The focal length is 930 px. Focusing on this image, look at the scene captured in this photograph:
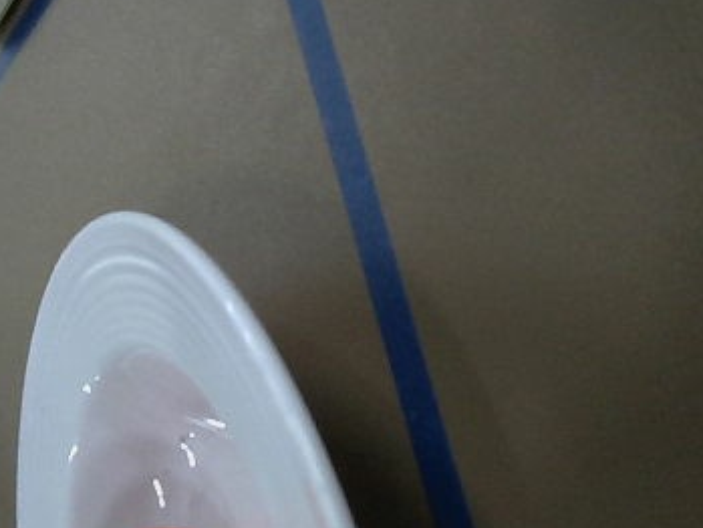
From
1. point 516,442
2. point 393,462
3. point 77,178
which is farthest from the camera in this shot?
point 77,178

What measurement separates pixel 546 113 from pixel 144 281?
90mm

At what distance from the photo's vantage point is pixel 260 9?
0.747ft

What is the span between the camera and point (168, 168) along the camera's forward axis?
0.263m

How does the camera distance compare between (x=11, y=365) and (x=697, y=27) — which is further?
(x=11, y=365)

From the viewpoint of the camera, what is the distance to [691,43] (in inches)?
5.84

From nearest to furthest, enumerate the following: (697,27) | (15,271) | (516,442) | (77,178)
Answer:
(697,27) < (516,442) < (77,178) < (15,271)

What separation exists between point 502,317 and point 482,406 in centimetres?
1.8

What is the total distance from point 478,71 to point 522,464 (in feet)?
0.241

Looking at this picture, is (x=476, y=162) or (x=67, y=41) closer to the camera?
(x=476, y=162)

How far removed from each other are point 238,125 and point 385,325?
70 millimetres

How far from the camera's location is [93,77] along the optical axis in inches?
11.59

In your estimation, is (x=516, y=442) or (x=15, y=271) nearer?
(x=516, y=442)

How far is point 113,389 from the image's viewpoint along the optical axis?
0.753 ft

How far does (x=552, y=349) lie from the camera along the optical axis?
0.169 meters

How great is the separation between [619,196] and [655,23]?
0.091 feet

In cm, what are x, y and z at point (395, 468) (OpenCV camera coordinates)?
(0.9, 4.3, 19.8)

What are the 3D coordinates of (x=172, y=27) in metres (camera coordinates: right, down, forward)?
(-0.050, -0.066, 0.258)

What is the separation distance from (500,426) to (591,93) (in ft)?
0.204

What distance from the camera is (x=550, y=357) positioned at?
0.169 m

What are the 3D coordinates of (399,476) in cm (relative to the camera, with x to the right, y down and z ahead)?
(1.0, 4.5, 19.8)

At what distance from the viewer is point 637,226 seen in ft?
0.512

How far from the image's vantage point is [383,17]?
0.197 m
